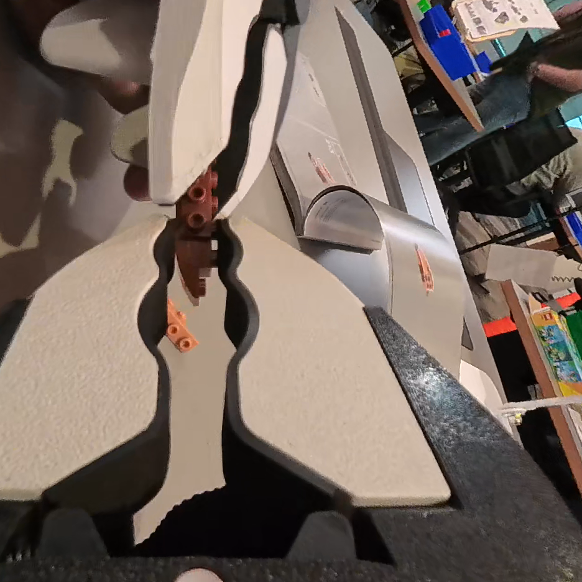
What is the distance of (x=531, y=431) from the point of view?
72.16 inches

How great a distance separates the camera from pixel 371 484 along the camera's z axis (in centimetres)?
7.1

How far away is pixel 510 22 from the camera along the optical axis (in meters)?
2.688

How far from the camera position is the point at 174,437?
0.615 ft

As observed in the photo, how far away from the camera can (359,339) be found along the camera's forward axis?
0.304 ft

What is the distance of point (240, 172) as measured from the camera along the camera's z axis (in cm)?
14.3

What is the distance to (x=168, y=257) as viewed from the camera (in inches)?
4.50
